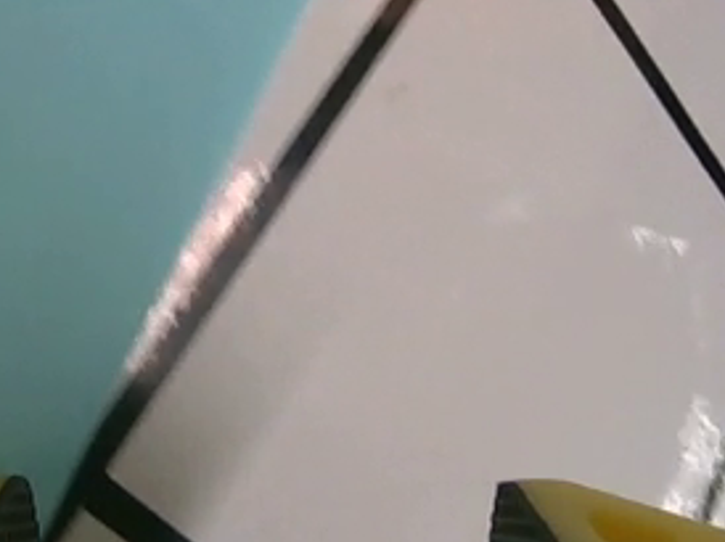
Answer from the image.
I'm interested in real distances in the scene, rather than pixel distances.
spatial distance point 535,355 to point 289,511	46 mm.
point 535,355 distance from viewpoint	151 mm.
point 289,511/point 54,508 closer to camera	Point 54,508.
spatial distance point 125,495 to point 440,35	70 mm.
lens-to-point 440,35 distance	136 mm.
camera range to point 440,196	137 mm.
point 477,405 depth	144 mm.
